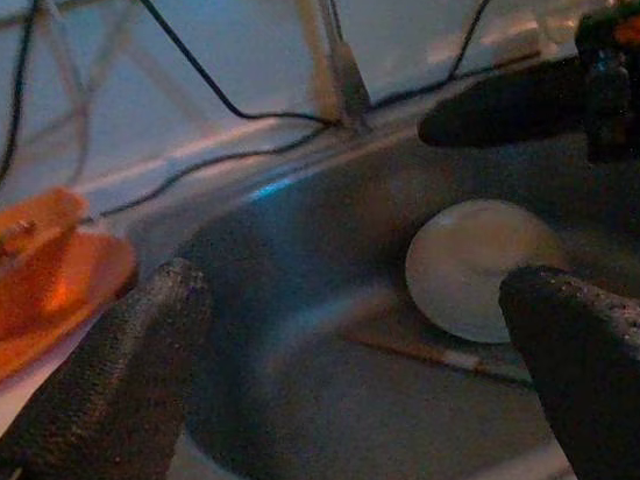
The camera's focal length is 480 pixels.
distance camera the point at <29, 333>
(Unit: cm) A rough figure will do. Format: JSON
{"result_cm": 31}
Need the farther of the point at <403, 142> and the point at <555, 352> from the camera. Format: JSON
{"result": "point at <403, 142>"}
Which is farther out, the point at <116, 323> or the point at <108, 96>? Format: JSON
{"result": "point at <108, 96>"}
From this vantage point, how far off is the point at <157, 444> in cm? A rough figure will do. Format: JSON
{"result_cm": 7}
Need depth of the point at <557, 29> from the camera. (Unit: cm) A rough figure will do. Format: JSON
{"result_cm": 56}
